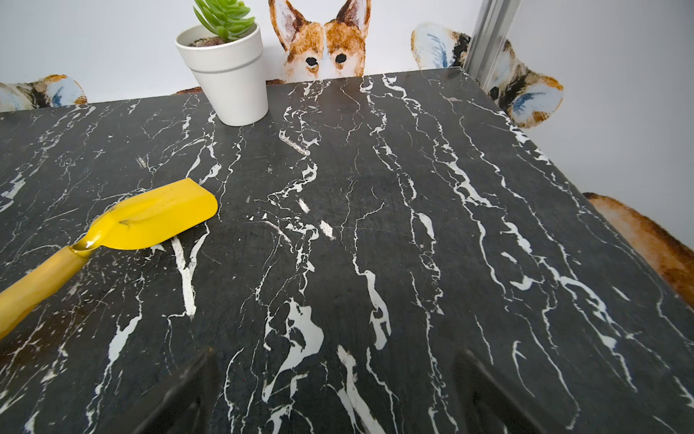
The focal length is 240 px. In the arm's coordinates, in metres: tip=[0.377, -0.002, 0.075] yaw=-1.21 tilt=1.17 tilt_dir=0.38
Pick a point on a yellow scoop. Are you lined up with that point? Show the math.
Yellow scoop: pixel (153, 216)
Where the gripper would land if lowered vertically: (343, 386)
Gap right in the image ≈ -0.152 m
Gap up in the image ≈ 0.104 m
Image right, in the arm's axes = (cos(yaw), sin(yaw)) = (cos(-1.21), sin(-1.21)) = (0.353, -0.936)
Image up, in the arm's axes = (-sin(yaw), cos(yaw)) = (0.936, 0.353)
Move = gap right × image right + gap up × image up = -0.152 × (0.353, -0.936) + 0.104 × (0.936, 0.353) = (0.044, 0.179) m
Goal = tip + move = (0.377, -0.002) + (0.044, 0.179) = (0.421, 0.177) m
Distance to move = √(0.044² + 0.179²) = 0.184 m
Lined up (within 0.02 m)? 0.184 ≥ 0.02, so no
